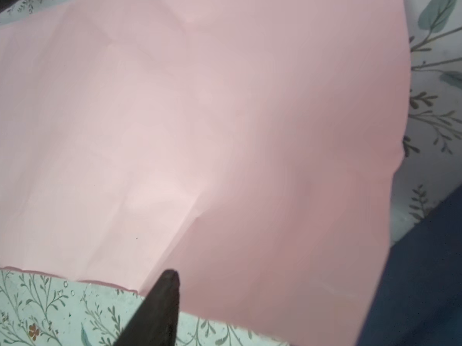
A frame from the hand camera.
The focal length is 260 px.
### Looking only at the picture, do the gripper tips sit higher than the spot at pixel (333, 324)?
yes

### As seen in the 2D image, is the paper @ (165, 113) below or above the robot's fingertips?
above

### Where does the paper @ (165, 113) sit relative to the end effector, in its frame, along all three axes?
0.054 meters to the left, then 0.007 meters up, then 0.140 meters forward

